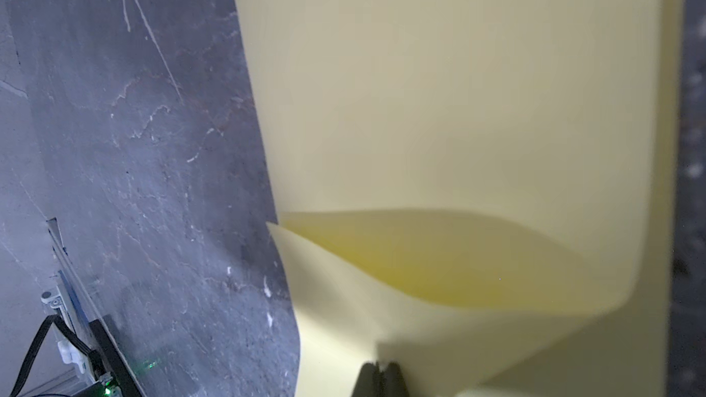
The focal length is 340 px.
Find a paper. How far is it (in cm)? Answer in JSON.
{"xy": [443, 88], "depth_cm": 6.7}
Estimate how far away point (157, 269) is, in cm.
21.3
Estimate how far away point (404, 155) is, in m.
0.08
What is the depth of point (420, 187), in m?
0.08
